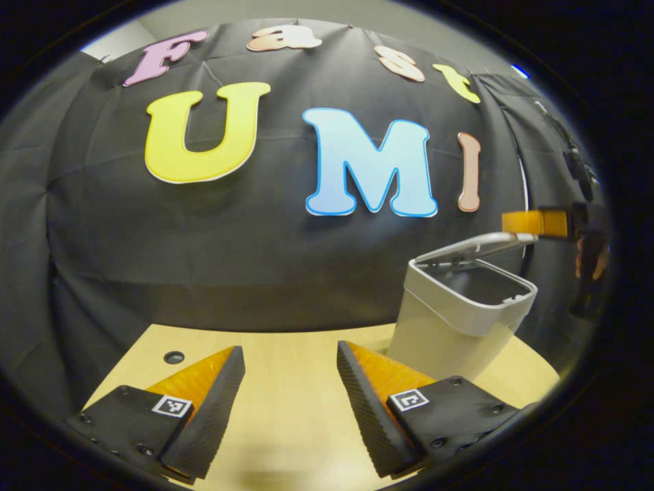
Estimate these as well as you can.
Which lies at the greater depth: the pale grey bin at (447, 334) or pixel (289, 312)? That's pixel (289, 312).
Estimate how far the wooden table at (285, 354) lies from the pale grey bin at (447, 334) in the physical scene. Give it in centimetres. I get 39.0 cm.
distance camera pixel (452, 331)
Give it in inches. Roughly 9.6 in from the viewpoint.
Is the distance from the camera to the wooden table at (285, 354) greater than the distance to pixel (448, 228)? Nope.
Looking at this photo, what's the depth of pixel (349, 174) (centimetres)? 49.1 cm from the camera.
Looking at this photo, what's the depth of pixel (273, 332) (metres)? About 0.552 m from the camera.
